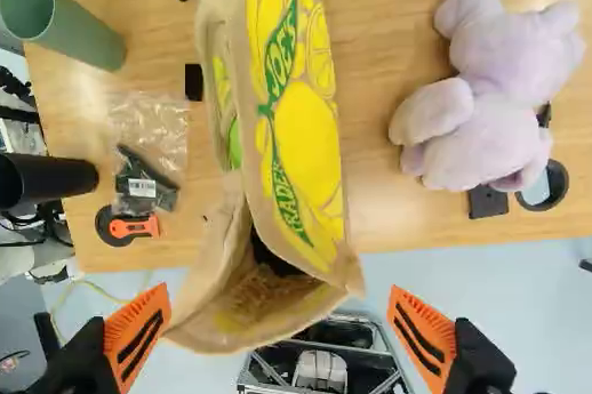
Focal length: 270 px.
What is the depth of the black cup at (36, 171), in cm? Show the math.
Physical span ≈ 7.7 cm
Edge pixels: (36, 155), (36, 202)
Span in the image = 202 − 155 = 47 px
Depth = focal length × physical span / span in the image = 270 × 7.7 / 47 = 44.2 cm
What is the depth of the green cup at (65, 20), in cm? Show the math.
Physical span ≈ 7.7 cm
Edge pixels: (45, 46), (78, 4)
Span in the image = √((78 − 45)² + (46 − 4)²) = 53 px
Depth = focal length × physical span / span in the image = 270 × 7.7 / 53 = 39.2 cm
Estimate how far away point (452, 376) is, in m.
0.11
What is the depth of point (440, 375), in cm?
12.2
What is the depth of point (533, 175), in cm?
35.1
